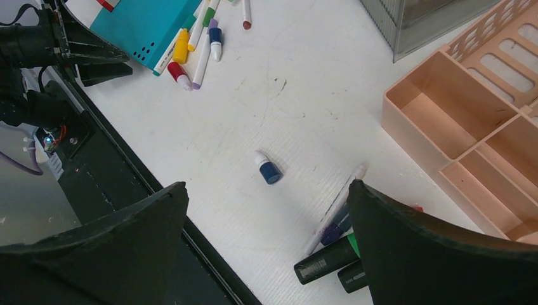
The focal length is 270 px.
### If your gaze crosses the photo side to side and lands on the white pen located at (359, 171) later than the small blue cap located at (271, 174), which edge is it heading toward, right or left?
A) right
B) left
A)

### A vertical line sweeps across the photo from left to right. Which does it reach last, the small blue cap located at (271, 174) or the white pen located at (359, 171)?
A) the small blue cap
B) the white pen
B)

